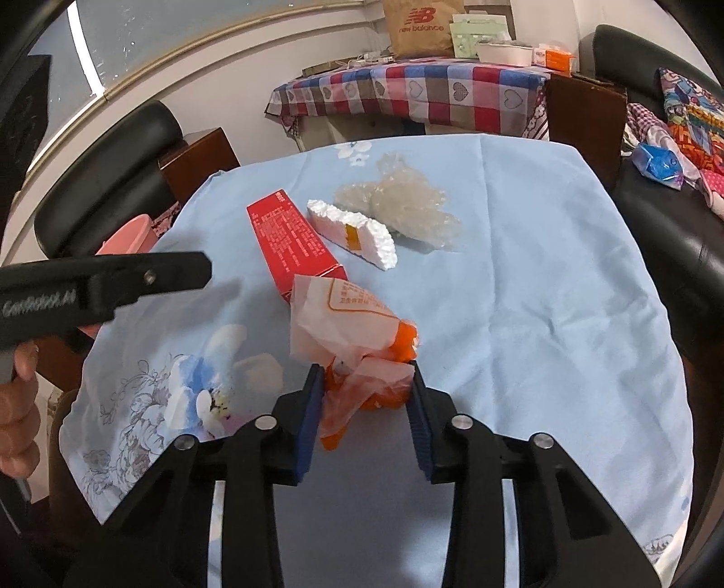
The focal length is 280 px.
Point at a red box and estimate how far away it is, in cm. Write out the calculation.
Location: (292, 248)
Edge pixels: (264, 256), (316, 233)
Apparent span = √((316 - 264)² + (256 - 233)²) = 57 px
True span ≈ 4.1 cm
Distance from the camera = focal length × true span / apparent span = 280 × 4.1 / 57 = 20.1 cm
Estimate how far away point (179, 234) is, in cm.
29.8
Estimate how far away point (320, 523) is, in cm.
9.7
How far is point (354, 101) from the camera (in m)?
0.85
